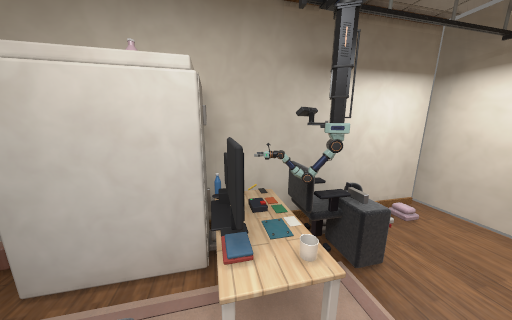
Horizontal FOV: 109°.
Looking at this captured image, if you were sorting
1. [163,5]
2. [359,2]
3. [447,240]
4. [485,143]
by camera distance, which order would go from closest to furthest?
[359,2], [163,5], [447,240], [485,143]

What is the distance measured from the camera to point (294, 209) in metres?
2.849

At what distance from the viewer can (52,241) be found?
1.473 m

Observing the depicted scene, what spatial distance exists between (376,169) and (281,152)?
2320 mm

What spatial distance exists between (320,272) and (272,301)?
855mm

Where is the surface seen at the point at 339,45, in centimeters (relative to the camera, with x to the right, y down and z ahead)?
(61.1, -83.7, 135.1)

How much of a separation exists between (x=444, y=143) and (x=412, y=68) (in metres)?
1.366

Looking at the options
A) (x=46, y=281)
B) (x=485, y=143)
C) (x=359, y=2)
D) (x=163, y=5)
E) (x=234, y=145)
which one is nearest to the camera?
(x=234, y=145)

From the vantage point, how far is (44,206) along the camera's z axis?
141.2 centimetres

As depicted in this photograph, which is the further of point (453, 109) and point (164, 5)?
point (453, 109)

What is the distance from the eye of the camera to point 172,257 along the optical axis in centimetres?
173.4

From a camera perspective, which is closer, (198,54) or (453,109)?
(198,54)

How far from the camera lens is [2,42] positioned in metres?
1.215

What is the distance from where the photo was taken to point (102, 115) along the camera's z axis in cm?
138.2

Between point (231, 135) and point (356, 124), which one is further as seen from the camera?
point (356, 124)

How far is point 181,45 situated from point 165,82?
93.9cm

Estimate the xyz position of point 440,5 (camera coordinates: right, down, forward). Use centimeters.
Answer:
(245.9, -205.9, 246.1)

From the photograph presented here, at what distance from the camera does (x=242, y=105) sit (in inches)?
92.70

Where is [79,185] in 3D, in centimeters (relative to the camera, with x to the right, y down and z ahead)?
(-137.5, 19.9, 143.9)

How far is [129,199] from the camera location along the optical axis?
1.544m

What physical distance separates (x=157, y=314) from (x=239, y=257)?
1010 millimetres

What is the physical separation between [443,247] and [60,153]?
12.807ft

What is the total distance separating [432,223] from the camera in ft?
8.844
